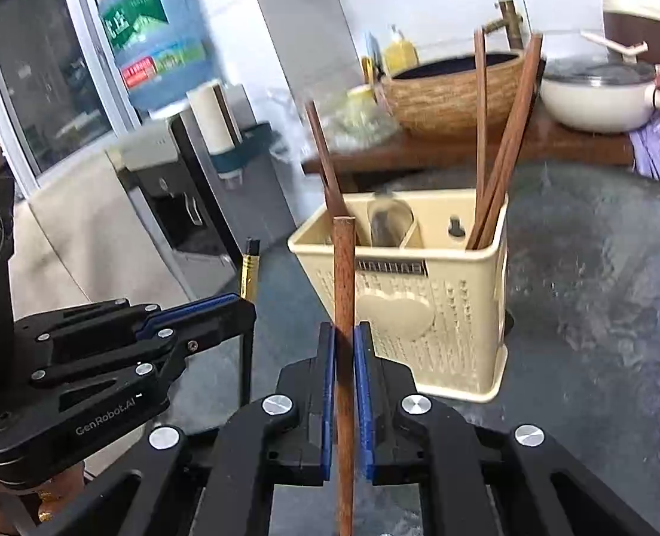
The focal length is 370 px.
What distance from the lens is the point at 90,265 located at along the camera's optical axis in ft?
3.077

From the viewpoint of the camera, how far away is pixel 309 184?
3.474ft

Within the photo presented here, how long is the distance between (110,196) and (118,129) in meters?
0.225

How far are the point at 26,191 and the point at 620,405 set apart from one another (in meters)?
1.263

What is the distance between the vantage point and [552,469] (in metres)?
0.055

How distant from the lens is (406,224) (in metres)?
0.269

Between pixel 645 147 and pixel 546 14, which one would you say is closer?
pixel 645 147

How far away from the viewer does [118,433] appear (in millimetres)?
103

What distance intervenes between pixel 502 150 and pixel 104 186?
1109mm

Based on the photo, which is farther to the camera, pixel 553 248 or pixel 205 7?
pixel 205 7

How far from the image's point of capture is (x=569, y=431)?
0.215m

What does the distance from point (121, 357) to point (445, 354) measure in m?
0.212

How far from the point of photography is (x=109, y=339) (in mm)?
158

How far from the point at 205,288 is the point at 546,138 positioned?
3.510ft

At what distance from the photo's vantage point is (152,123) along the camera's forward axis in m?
0.812

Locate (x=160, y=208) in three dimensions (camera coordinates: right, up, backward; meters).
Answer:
(-0.530, 0.176, -1.052)

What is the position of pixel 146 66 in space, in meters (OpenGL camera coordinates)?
(-0.480, 0.505, -0.755)

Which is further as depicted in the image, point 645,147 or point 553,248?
point 645,147

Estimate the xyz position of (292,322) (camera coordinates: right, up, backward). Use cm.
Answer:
(-4.5, -6.6, -43.7)

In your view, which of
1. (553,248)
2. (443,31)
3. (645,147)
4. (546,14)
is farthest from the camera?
(443,31)

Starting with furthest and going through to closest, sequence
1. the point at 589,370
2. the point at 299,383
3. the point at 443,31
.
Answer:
the point at 443,31 → the point at 589,370 → the point at 299,383

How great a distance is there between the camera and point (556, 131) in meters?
0.617

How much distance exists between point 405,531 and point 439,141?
2.422 feet
